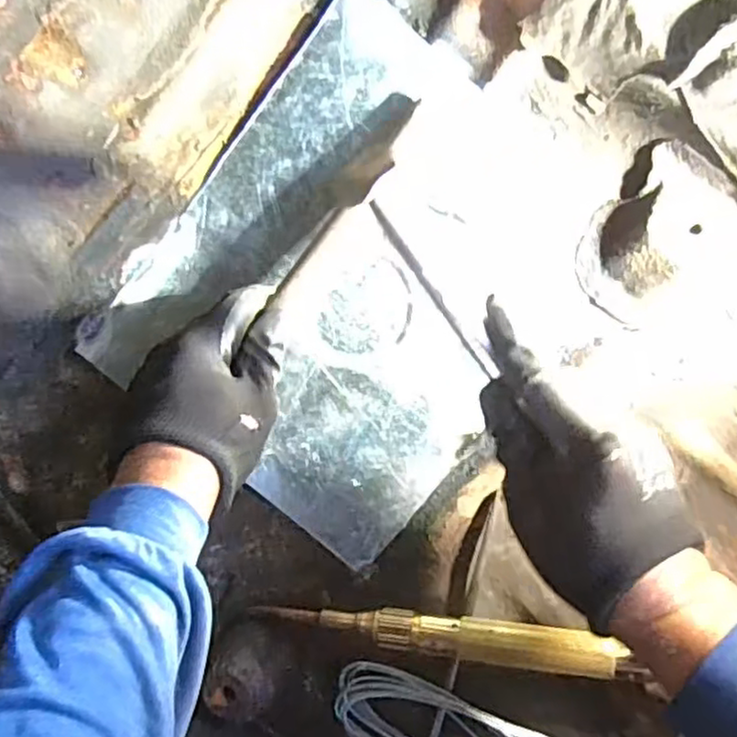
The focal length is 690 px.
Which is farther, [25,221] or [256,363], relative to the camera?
[25,221]

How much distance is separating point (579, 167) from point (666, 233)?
7.5 cm

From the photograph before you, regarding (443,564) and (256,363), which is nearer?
(256,363)

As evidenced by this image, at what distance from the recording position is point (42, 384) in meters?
0.501

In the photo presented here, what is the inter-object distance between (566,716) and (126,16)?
55.9 cm

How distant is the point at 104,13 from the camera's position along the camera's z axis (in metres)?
0.443

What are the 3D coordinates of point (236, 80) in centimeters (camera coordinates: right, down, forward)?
(-8.9, -19.6, 47.9)

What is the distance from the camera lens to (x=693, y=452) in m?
0.466

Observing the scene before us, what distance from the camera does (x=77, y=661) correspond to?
304mm

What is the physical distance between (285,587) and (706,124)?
0.411 metres

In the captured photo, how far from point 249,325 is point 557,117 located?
246mm

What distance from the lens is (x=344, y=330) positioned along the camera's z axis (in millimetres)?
507

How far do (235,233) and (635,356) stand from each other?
0.982 ft

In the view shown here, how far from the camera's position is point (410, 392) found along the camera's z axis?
512 mm

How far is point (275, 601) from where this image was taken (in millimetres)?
508

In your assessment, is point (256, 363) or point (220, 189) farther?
point (220, 189)

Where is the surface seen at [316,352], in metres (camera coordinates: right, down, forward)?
(-0.037, -0.011, 0.509)

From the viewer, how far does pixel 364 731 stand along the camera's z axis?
482 millimetres

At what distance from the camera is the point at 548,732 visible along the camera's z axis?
48.3cm

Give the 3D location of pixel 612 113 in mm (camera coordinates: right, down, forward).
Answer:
(157, -163, 439)

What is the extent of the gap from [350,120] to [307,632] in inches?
14.50
